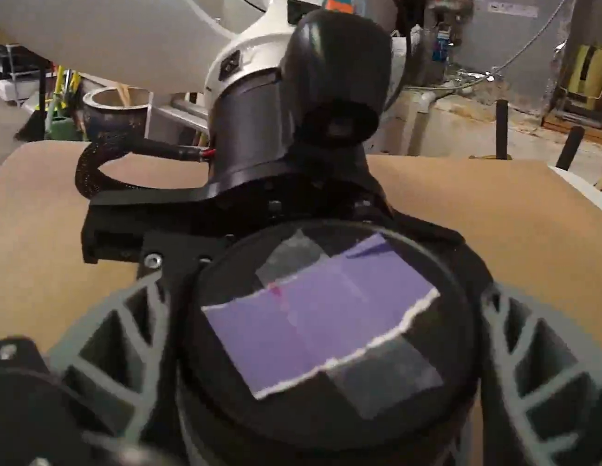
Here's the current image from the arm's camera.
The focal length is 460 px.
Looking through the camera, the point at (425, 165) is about thirty-eight centimetres away.
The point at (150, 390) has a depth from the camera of eight centimetres.
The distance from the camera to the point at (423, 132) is one hundred thirty-three centimetres.
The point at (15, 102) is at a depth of two hundred sixty-two centimetres.
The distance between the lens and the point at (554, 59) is one hundred nineteen centimetres.
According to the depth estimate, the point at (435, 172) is thirty-seven centimetres from the camera.
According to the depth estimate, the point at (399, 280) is ten centimetres from the camera.
